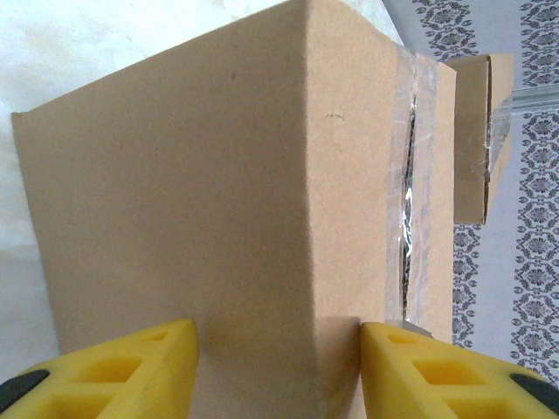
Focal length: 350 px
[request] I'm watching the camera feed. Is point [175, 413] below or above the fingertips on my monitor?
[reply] below
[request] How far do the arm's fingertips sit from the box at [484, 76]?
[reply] 257 millimetres
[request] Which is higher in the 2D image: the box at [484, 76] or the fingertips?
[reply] the box at [484, 76]
